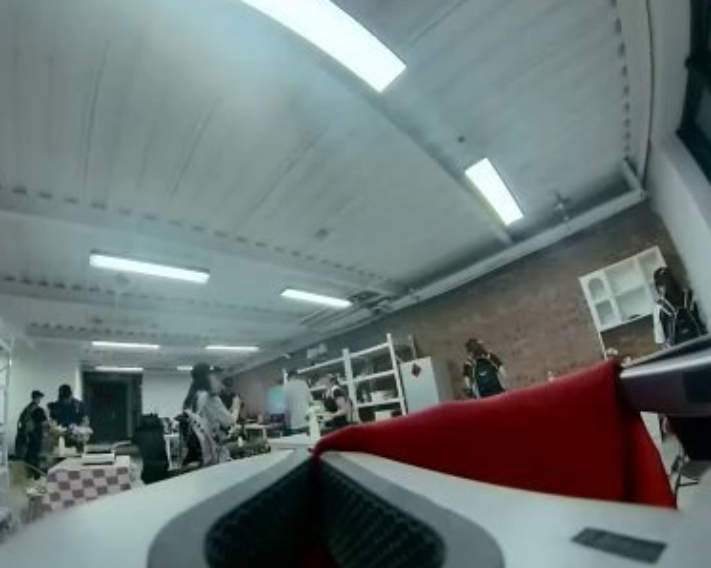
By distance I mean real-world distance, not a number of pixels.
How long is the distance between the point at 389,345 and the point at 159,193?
3624 millimetres

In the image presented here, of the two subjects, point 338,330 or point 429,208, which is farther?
point 338,330

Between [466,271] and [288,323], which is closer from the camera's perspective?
[466,271]

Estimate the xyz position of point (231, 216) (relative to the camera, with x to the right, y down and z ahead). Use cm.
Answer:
(-118.8, -67.9, 261.7)

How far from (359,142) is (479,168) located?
0.956 m

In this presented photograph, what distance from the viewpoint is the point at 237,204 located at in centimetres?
249.8

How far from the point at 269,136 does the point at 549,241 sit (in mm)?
3628

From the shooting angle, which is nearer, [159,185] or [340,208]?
[159,185]

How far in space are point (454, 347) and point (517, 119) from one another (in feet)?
10.514

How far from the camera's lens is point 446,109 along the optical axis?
2.041 metres

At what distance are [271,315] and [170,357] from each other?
227.7 centimetres

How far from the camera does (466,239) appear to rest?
409.5 cm

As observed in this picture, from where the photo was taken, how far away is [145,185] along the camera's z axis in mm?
1958

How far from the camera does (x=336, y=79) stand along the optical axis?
4.815 ft

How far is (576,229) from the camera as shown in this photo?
3405 millimetres

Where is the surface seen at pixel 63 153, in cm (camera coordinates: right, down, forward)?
(-204.8, -101.6, 137.8)

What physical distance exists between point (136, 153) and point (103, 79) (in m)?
0.619

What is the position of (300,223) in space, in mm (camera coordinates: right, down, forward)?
(-577, -646, 3002)

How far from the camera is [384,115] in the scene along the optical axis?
1.779 m

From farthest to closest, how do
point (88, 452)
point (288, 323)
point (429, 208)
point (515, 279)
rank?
point (288, 323)
point (515, 279)
point (429, 208)
point (88, 452)

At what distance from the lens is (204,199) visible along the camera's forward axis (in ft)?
7.584

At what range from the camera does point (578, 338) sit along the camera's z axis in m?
3.278

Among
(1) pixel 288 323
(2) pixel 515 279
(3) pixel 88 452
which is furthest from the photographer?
(1) pixel 288 323
